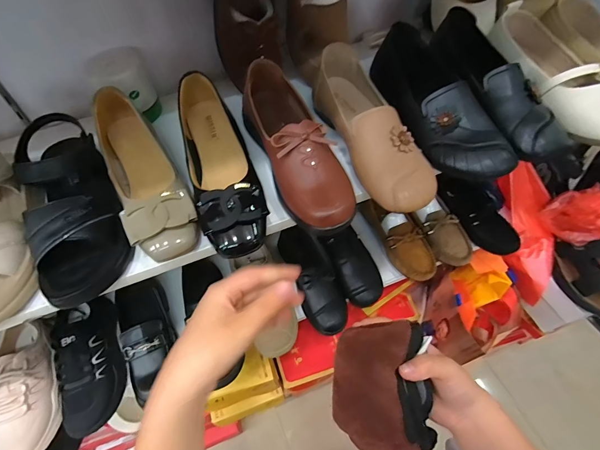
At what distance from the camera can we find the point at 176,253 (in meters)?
0.345

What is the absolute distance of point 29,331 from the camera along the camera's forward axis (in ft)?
1.935

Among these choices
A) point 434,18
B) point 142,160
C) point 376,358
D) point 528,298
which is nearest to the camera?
point 376,358

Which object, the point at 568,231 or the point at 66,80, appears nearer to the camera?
the point at 66,80

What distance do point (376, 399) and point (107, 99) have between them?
1.411 ft

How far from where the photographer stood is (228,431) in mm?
1108

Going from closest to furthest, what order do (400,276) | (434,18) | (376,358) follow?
(376,358)
(434,18)
(400,276)

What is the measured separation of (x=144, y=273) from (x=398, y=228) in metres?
0.502

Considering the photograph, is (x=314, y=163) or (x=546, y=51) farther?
(x=546, y=51)

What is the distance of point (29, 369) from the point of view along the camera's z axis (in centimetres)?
52.2

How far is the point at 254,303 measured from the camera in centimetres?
25.9

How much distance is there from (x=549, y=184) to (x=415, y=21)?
19.76 inches

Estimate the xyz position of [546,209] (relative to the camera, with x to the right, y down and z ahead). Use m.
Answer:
(0.555, -0.035, 0.805)

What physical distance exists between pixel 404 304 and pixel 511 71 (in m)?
0.647

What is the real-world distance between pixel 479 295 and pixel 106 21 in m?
0.878

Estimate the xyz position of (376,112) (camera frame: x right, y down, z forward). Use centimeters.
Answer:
(8.5, -12.7, 38.8)

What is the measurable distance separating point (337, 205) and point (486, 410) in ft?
0.788

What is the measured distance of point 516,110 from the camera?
41.6cm

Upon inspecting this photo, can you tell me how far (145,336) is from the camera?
575 mm

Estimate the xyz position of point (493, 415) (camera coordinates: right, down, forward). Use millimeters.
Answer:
(182, 181, 333)

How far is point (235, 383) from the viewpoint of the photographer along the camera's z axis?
66.2 cm

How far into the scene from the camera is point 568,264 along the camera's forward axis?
77.0cm

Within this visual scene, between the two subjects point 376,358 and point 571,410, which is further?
point 571,410
